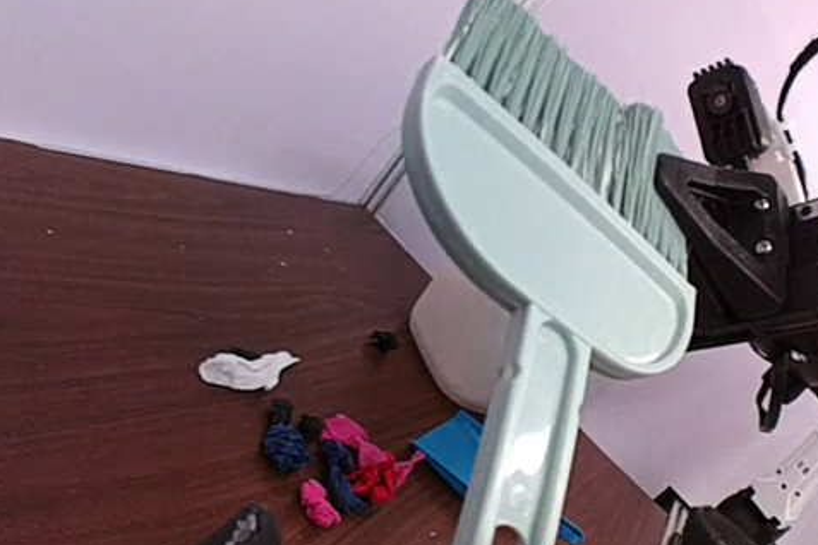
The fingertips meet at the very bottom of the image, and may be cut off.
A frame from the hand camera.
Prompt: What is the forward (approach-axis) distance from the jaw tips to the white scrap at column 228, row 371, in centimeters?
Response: 27.2 cm

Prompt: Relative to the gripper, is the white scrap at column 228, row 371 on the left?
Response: yes

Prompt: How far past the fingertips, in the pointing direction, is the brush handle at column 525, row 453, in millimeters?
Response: 23 mm

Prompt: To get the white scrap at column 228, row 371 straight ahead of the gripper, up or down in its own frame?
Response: down

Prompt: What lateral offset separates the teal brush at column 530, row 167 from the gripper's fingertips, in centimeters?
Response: 1.3 cm right

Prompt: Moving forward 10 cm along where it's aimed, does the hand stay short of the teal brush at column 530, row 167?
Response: no

